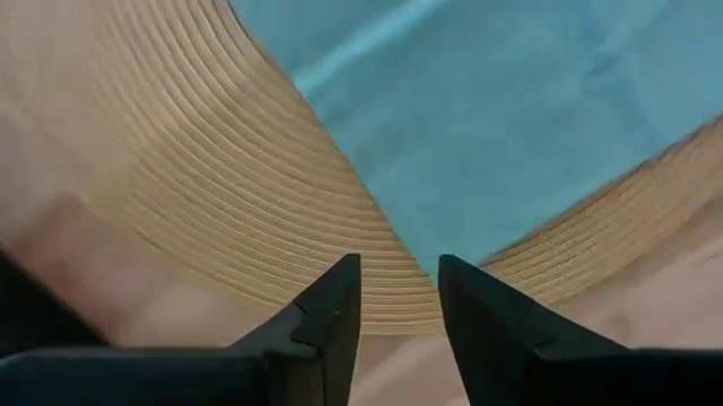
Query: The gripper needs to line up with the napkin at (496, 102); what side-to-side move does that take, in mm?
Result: Probably 47 mm to the right.
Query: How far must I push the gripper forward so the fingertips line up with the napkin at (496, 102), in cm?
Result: About 6.9 cm.
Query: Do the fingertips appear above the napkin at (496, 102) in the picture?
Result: No.
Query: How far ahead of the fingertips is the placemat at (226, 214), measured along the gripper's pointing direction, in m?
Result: Around 0.067 m forward.
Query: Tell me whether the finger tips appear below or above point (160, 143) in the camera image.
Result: The finger tips appear below point (160, 143) in the camera image.
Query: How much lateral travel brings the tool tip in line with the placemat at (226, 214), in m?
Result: Best guess: 0.077 m to the left.
